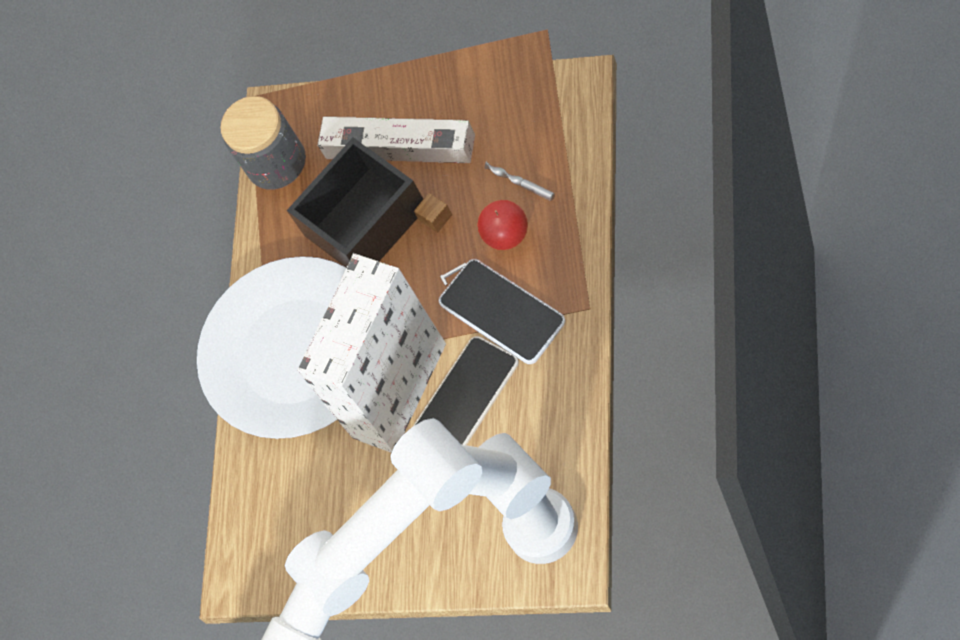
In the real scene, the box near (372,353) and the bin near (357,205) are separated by 0.36 meters, point to point.
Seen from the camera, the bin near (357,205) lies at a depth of 2.73 meters.
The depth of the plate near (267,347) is 2.68 meters.
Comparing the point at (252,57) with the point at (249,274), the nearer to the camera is the point at (249,274).
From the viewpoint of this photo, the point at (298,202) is 2.67 meters away.
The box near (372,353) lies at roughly 2.43 meters from the camera.
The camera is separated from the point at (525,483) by 2.28 meters.
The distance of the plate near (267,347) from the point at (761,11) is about 0.75 meters.
